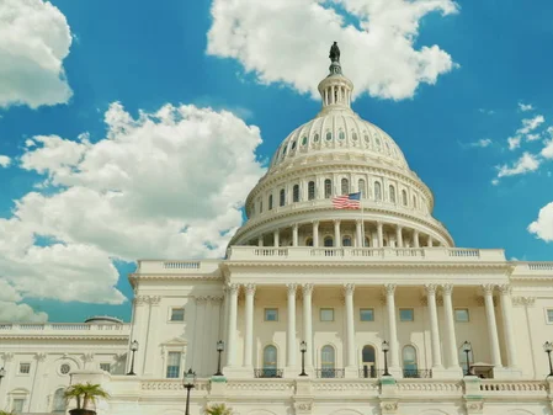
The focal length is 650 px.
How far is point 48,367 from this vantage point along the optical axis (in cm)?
7282

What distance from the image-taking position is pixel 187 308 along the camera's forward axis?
2458 inches

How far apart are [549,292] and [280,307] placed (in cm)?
2571

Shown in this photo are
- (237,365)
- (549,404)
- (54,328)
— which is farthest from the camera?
(54,328)

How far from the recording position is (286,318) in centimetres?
6063

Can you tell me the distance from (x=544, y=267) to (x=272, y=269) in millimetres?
26459

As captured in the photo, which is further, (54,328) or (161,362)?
(54,328)

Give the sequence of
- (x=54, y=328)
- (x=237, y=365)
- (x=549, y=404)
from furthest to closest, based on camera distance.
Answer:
(x=54, y=328) > (x=237, y=365) > (x=549, y=404)

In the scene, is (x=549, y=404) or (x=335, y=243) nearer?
(x=549, y=404)

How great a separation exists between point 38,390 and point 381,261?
39.8m

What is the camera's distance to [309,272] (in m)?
59.2

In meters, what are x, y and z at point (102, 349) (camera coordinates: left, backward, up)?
(19.20, -73.65, -15.71)

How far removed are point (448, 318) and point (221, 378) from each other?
28253 mm

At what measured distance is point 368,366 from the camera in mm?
58178

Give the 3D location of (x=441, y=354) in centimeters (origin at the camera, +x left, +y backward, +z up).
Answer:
(-1450, -5688, -1290)

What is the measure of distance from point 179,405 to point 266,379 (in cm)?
490

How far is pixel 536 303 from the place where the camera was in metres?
60.8

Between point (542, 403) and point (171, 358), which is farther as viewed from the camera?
point (171, 358)

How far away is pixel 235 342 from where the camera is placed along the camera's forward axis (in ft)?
188

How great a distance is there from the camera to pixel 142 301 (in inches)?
2454

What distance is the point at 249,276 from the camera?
59204 millimetres

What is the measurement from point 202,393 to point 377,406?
31.0 ft

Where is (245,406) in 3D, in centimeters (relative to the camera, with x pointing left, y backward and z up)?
(165, -3538, -1075)
